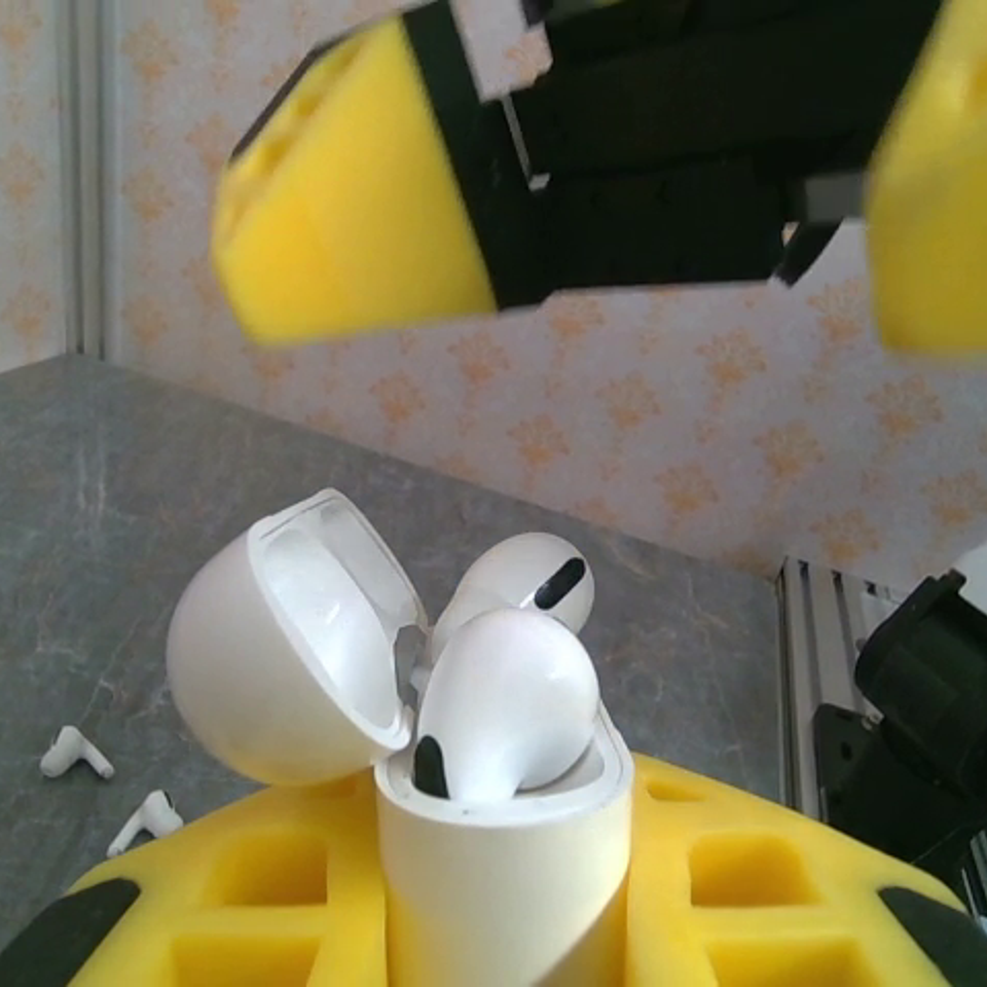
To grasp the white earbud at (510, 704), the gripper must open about 1.4cm.
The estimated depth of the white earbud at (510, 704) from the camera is 6.4cm.
